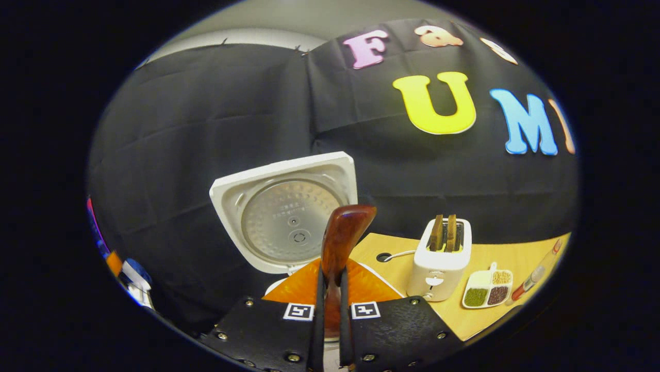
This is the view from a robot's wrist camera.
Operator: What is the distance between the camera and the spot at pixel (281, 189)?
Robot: 0.237 m.
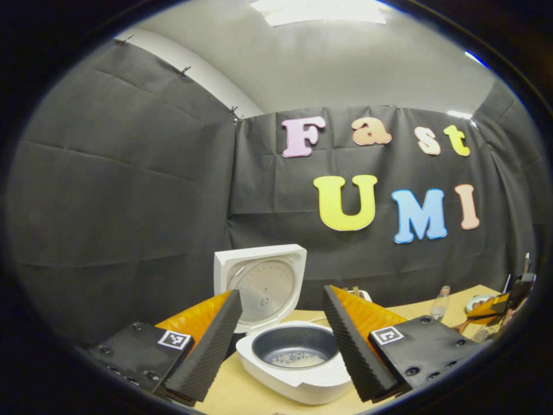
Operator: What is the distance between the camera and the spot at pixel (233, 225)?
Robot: 1.143 m.
